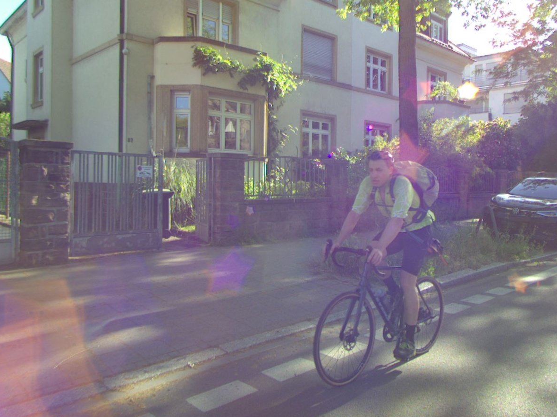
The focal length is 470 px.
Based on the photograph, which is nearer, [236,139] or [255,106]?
[255,106]

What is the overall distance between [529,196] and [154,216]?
8.72 metres

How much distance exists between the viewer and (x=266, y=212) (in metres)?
10.0

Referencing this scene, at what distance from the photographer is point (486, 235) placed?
9936 millimetres

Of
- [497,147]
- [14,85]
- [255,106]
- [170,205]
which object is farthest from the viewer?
[497,147]

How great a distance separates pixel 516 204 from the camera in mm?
10897

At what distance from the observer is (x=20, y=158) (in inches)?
277

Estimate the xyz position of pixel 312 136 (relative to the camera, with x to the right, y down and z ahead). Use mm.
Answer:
(1546, -3131, 21032)

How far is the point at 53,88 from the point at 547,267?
49.9ft

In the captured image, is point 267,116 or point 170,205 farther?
point 267,116

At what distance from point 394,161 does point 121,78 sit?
11.2 metres

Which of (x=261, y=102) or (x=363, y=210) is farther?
(x=261, y=102)

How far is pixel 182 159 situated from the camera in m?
13.3

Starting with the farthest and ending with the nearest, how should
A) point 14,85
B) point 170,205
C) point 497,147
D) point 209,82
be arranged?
point 497,147 → point 14,85 → point 209,82 → point 170,205

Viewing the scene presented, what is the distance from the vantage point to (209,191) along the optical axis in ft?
30.9

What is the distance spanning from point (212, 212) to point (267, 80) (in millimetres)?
6380

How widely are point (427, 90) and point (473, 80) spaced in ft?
68.4

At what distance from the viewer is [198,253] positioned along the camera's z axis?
26.8ft

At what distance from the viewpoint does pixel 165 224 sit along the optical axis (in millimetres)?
10584

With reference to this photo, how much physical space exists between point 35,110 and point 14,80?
6.33m

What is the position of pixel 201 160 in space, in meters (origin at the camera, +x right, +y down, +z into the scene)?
(-1.64, -0.99, 9.98)

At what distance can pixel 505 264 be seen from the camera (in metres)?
8.28

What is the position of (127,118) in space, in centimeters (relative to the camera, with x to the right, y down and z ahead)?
(-422, -242, 1303)
